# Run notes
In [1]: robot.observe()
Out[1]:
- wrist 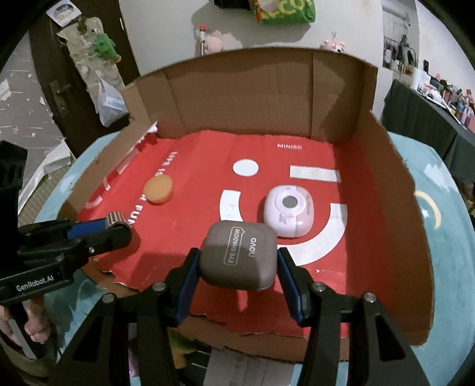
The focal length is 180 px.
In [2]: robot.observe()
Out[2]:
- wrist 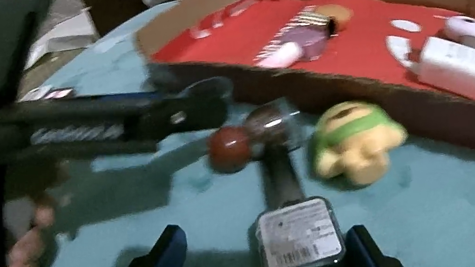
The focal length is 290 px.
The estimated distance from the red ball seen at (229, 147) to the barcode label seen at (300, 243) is 6.9 centimeters.
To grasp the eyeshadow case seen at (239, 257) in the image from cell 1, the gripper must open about 4.7 centimeters.
